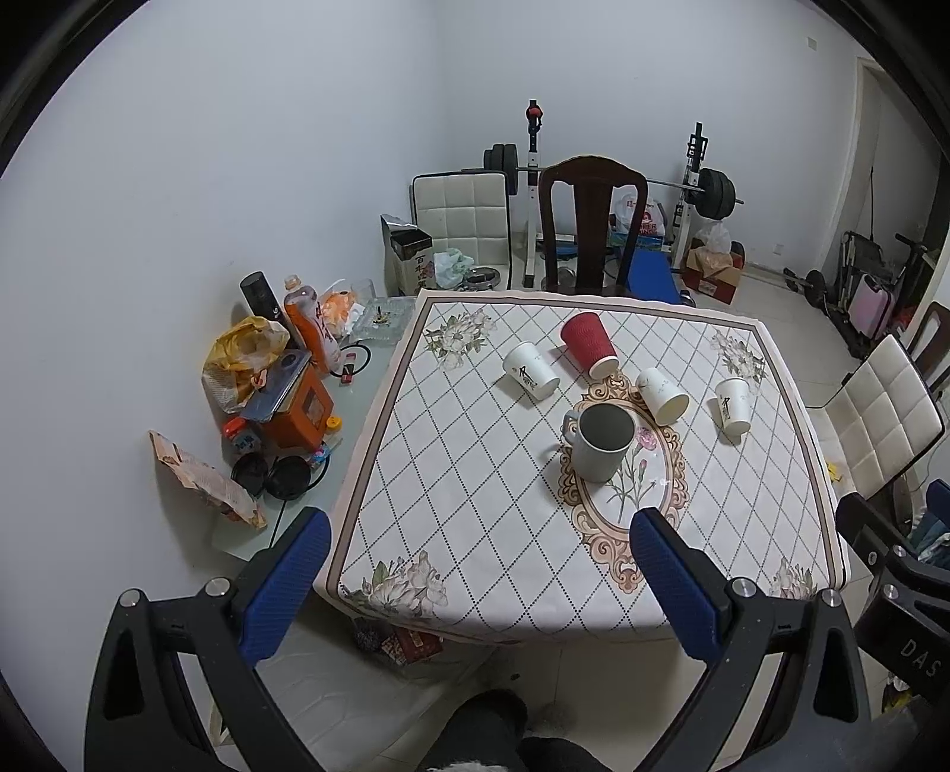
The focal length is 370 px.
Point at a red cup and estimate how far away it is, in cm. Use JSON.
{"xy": [587, 345], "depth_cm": 64.3}
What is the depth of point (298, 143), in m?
0.64
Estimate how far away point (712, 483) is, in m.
0.51
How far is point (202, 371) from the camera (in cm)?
51.3
